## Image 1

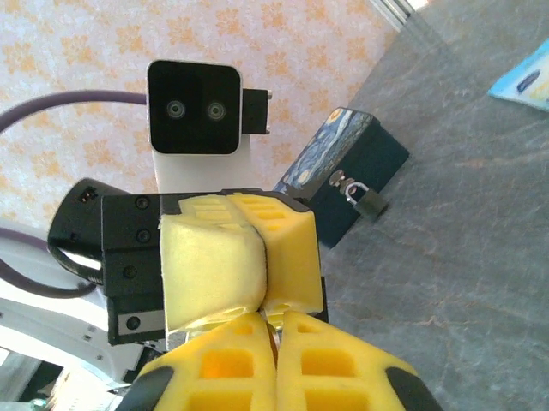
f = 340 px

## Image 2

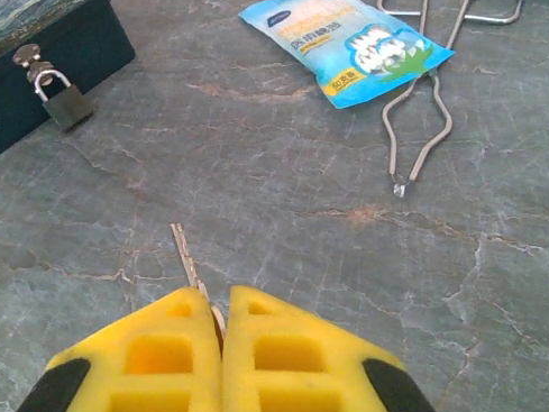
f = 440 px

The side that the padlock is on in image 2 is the left.
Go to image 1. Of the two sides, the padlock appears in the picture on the right.
